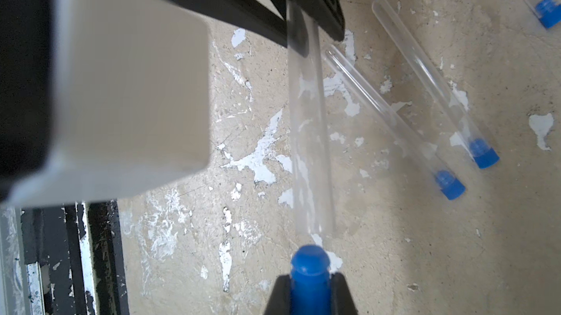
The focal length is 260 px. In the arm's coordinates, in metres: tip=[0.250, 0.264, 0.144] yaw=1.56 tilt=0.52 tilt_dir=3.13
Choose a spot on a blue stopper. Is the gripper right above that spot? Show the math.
Blue stopper: at (309, 308)
Going straight down, the gripper lands at: (307, 291)
Error right in the image ≈ 0.001 m
Error up in the image ≈ 0.001 m
Image right, in the arm's axes = (cos(yaw), sin(yaw)) = (cos(1.56), sin(1.56)) = (0.011, 1.000)
Image up, in the arm's axes = (-sin(yaw), cos(yaw)) = (-1.000, 0.011)
Move = error right × image right + error up × image up = 0.001 × (0.011, 1.000) + 0.001 × (-1.000, 0.011) = (-0.001, 0.001) m
New position = tip + move = (0.250, 0.264) + (-0.001, 0.001) = (0.249, 0.265) m
Distance to move = √((-0.001)² + 0.001²) = 0.001 m
Lined up (within 0.02 m)? 0.001 < 0.02, so yes
